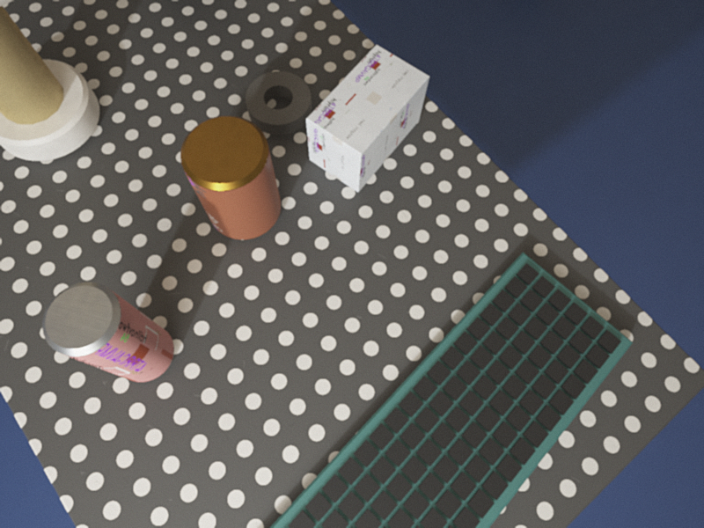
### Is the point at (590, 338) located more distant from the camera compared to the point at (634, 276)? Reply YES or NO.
NO

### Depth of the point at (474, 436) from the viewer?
0.445 metres

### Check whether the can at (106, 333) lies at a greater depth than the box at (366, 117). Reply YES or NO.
NO

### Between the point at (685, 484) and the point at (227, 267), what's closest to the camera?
the point at (227, 267)

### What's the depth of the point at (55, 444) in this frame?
0.449 metres

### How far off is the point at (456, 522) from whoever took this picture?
0.421 metres

